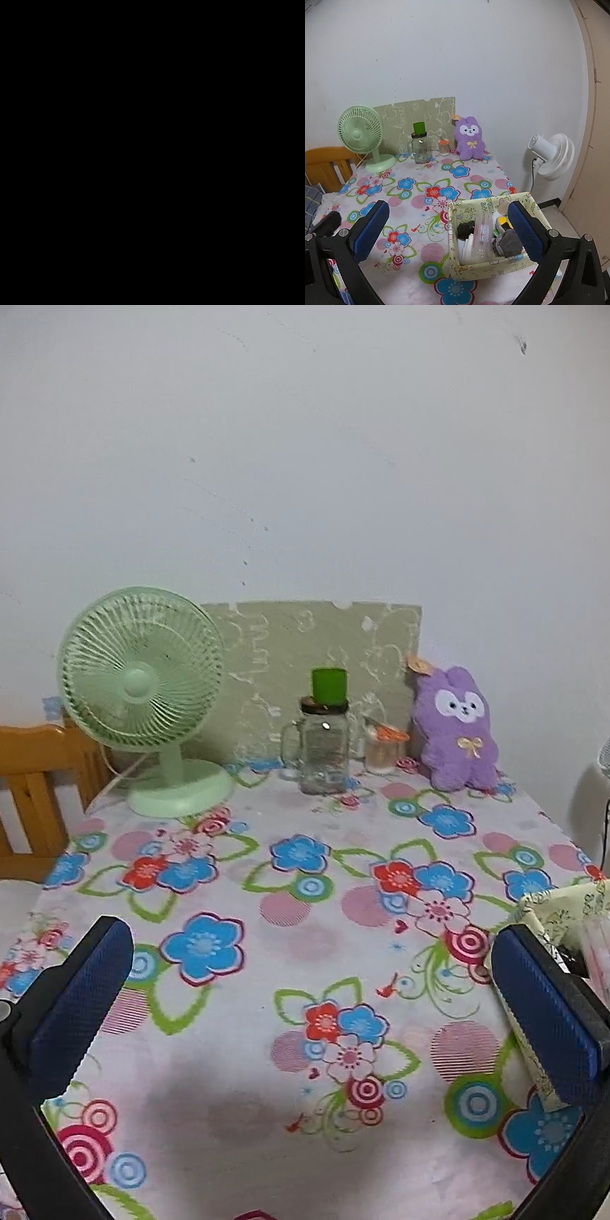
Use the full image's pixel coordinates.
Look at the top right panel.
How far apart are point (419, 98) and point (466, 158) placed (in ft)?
1.243

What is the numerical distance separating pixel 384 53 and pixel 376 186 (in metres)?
0.645

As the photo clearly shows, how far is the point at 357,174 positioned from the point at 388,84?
47.8 centimetres

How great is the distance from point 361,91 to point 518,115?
88.4 centimetres

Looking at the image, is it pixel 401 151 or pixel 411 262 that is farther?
pixel 401 151

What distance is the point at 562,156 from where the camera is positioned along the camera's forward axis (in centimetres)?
59.6

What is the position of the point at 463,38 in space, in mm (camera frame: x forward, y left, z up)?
(562, -39, 578)

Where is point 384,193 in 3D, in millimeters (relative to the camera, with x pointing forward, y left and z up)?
(462, 267, -147)

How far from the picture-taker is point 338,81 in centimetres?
53.0

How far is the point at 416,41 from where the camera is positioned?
53.9 cm

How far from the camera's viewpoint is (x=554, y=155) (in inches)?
26.10

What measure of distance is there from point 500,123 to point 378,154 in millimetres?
667

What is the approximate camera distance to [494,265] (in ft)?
0.529

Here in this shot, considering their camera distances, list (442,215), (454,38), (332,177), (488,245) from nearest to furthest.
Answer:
(488,245) → (442,215) → (454,38) → (332,177)

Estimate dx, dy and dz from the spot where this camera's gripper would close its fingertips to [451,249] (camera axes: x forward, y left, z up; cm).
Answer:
(6.5, -0.1, -11.1)

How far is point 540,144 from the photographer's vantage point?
668mm

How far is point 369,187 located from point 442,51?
27.91 inches

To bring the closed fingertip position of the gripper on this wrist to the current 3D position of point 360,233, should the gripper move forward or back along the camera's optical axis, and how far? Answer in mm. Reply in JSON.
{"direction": "back", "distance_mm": 66}

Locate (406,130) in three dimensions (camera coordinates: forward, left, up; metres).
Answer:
(0.726, 0.269, 0.120)

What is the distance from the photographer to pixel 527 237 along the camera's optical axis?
0.240 ft

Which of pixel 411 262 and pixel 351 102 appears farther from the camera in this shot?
pixel 351 102

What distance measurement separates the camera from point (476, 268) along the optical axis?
0.521 feet

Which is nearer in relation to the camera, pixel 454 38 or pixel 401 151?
pixel 454 38

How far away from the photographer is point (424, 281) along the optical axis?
199 millimetres

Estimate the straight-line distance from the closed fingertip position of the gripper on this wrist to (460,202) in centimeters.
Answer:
17.8

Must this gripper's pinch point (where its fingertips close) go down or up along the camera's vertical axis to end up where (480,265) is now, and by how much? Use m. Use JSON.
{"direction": "down", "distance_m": 0.121}

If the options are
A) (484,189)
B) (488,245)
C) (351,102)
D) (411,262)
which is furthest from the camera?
(351,102)
